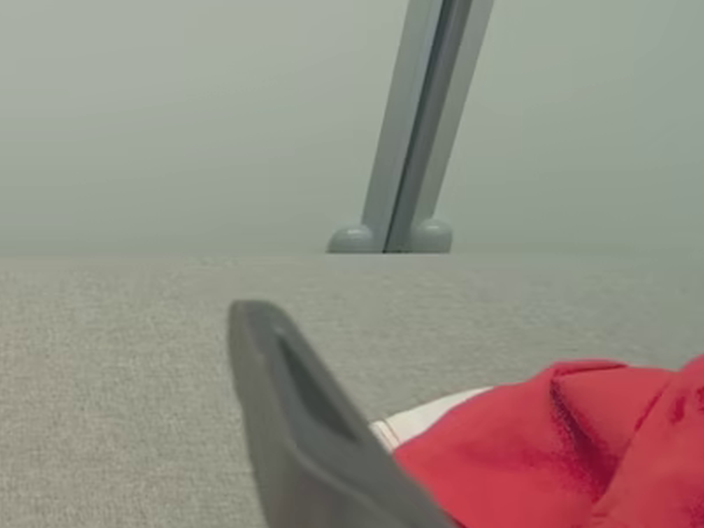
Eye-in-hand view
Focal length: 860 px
The distance between the lens and the spot at [594, 121] is 33.6in.
The distance between the lens and the spot at [494, 202] is 34.2in.
The distance between the lens and the spot at [662, 195] is 36.1in.
The distance between the lens and the spot at [34, 441] is 11.7in.
The distance between the lens and the spot at [617, 355] is 16.9in.
